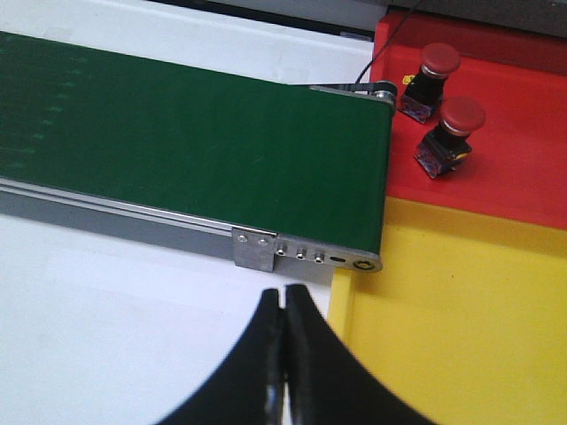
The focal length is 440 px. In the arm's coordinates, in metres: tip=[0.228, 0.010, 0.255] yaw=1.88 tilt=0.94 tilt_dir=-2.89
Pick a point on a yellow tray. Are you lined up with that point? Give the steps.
Yellow tray: pixel (459, 323)
Going straight down, the gripper lands: below the picture
Offset right in the picture: about 0.156 m
Offset up in the picture: about 0.076 m
Picture right, in the arm's axes = (cos(yaw), sin(yaw)) = (cos(1.88), sin(1.88)) = (-0.304, 0.953)
Picture up, in the arm's axes = (-sin(yaw), cos(yaw)) = (-0.953, -0.304)
Move = offset right * picture right + offset up * picture up = 0.156 * (-0.304, 0.953) + 0.076 * (-0.953, -0.304) = (-0.120, 0.126) m
New position = tip + move = (0.228, 0.010) + (-0.120, 0.126) = (0.108, 0.136) m
Length of the move = sqrt((-0.120)^2 + 0.126^2) = 0.174 m
Lined up (within 0.02 m)? 0.174 >= 0.02, so no
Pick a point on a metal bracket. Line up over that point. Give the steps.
Metal bracket: pixel (252, 245)
Going straight down, the gripper lands: below the picture
Offset right in the picture: about -0.014 m
Offset up in the picture: about 0.119 m
Picture right, in the arm's axes = (cos(yaw), sin(yaw)) = (cos(1.88), sin(1.88)) = (-0.304, 0.953)
Picture up, in the arm's axes = (-sin(yaw), cos(yaw)) = (-0.953, -0.304)
Move = offset right * picture right + offset up * picture up = -0.014 * (-0.304, 0.953) + 0.119 * (-0.953, -0.304) = (-0.109, -0.050) m
New position = tip + move = (0.228, 0.010) + (-0.109, -0.050) = (0.119, -0.040) m
Length of the move = sqrt((-0.109)^2 + (-0.050)^2) = 0.120 m
Already lined up (within 0.02 m)? 0.120 >= 0.02, so no
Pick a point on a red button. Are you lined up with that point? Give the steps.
Red button: pixel (439, 57)
Going straight down, the gripper lands: below the picture
Offset right in the picture: about 0.157 m
Offset up in the picture: about 0.302 m
Picture right, in the arm's axes = (cos(yaw), sin(yaw)) = (cos(1.88), sin(1.88)) = (-0.304, 0.953)
Picture up, in the arm's axes = (-sin(yaw), cos(yaw)) = (-0.953, -0.304)
Move = offset right * picture right + offset up * picture up = 0.157 * (-0.304, 0.953) + 0.302 * (-0.953, -0.304) = (-0.336, 0.058) m
New position = tip + move = (0.228, 0.010) + (-0.336, 0.058) = (-0.108, 0.068) m
Length of the move = sqrt((-0.336)^2 + 0.058^2) = 0.341 m
Lined up (within 0.02 m)? 0.341 >= 0.02, so no
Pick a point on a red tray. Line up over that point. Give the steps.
Red tray: pixel (512, 177)
Going straight down, the gripper lands: below the picture
Offset right in the picture: about 0.243 m
Offset up in the picture: about 0.223 m
Picture right, in the arm's axes = (cos(yaw), sin(yaw)) = (cos(1.88), sin(1.88)) = (-0.304, 0.953)
Picture up, in the arm's axes = (-sin(yaw), cos(yaw)) = (-0.953, -0.304)
Move = offset right * picture right + offset up * picture up = 0.243 * (-0.304, 0.953) + 0.223 * (-0.953, -0.304) = (-0.286, 0.164) m
New position = tip + move = (0.228, 0.010) + (-0.286, 0.164) = (-0.058, 0.174) m
Length of the move = sqrt((-0.286)^2 + 0.164^2) = 0.330 m
Already lined up (within 0.02 m)? 0.330 >= 0.02, so no
